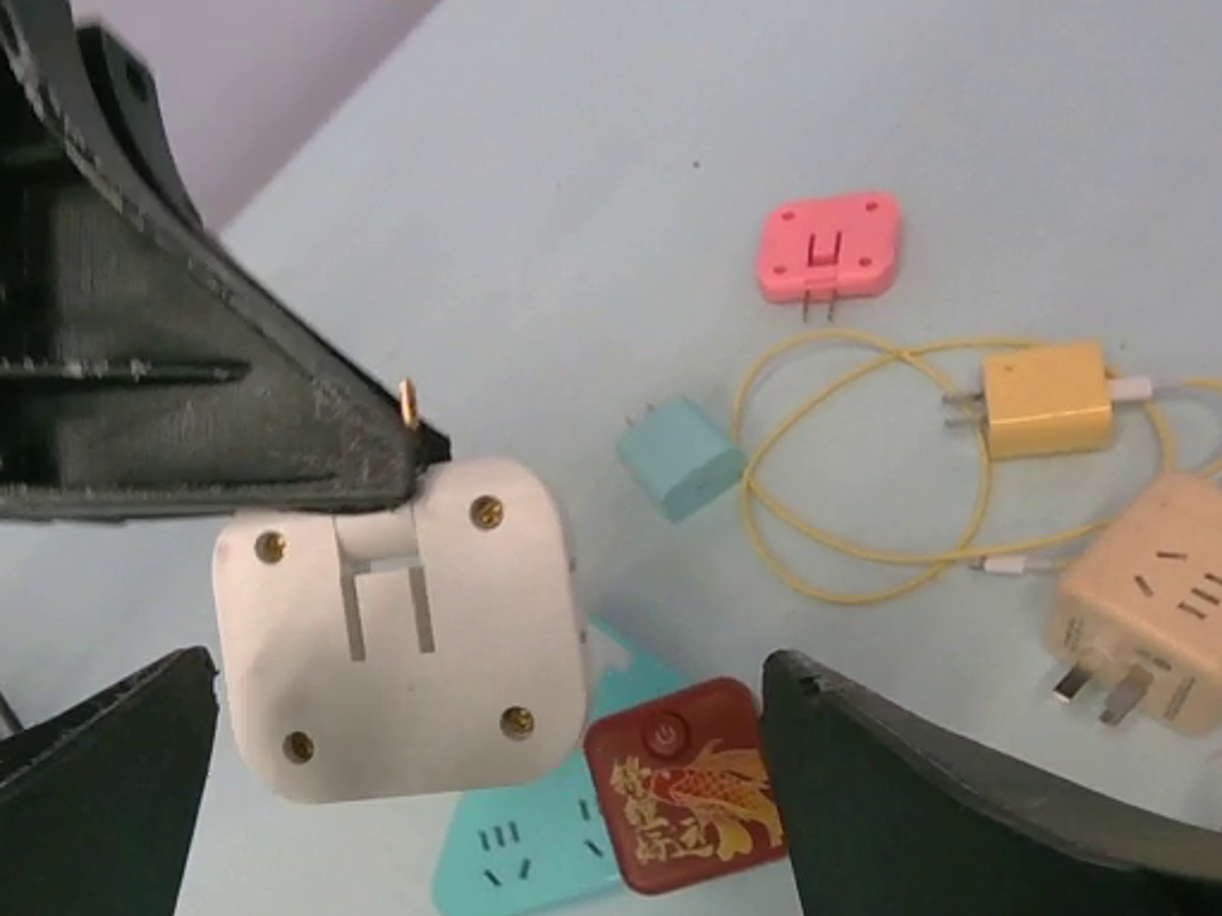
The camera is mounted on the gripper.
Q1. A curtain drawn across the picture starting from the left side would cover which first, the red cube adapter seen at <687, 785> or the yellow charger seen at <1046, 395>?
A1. The red cube adapter.

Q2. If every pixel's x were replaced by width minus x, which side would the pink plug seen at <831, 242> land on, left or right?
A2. Left.

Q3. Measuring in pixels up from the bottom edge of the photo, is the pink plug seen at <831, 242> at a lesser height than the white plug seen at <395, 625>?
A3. No.

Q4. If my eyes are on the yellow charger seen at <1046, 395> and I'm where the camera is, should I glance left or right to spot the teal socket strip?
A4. Left.

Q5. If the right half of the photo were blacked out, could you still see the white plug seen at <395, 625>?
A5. Yes.

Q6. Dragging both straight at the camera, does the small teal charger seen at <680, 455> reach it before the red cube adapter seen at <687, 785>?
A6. No.

